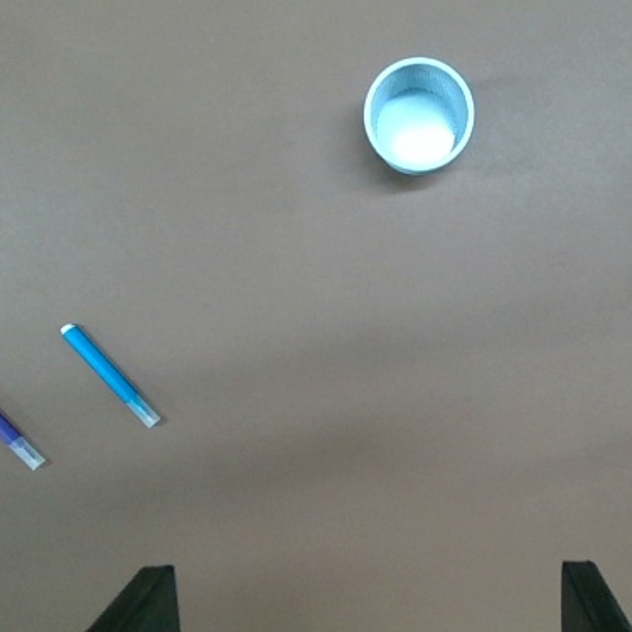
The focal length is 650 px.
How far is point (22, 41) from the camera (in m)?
0.616
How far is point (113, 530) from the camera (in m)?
0.693
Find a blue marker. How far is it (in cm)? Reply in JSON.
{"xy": [78, 339], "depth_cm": 65.1}
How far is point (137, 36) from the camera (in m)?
0.614
